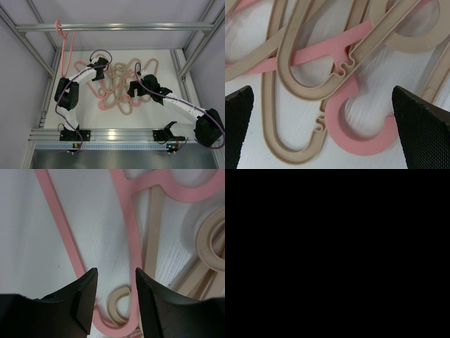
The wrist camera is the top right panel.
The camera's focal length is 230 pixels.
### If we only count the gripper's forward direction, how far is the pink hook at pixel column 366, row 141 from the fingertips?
0.01 m

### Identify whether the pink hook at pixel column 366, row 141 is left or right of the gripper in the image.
Right

